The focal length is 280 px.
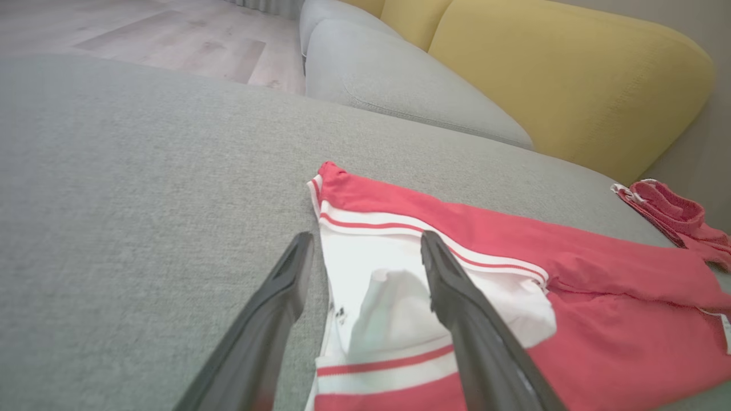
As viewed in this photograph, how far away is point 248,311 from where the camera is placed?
2.72 inches

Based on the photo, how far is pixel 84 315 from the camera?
0.373 feet

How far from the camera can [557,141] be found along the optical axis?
28.87 inches

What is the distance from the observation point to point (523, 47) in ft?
2.869

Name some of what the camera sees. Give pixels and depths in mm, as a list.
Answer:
- garment [599,308]: 196 mm

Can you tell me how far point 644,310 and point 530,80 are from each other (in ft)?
2.732

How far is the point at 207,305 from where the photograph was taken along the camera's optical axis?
0.132 meters

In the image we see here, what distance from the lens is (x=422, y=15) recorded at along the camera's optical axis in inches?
62.42

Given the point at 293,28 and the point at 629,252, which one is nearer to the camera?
the point at 629,252

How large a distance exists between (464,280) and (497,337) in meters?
0.019

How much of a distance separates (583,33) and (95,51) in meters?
1.806

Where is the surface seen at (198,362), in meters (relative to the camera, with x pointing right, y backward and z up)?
(-0.071, -0.116, -0.062)

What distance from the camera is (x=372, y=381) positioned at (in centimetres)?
12.0

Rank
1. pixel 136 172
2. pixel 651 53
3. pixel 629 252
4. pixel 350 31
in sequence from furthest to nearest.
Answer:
pixel 350 31
pixel 651 53
pixel 629 252
pixel 136 172

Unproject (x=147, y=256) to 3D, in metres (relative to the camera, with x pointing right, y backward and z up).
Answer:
(-0.111, -0.139, -0.020)

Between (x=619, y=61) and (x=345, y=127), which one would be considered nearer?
(x=345, y=127)

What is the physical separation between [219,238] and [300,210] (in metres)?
0.054

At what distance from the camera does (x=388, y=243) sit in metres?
0.175
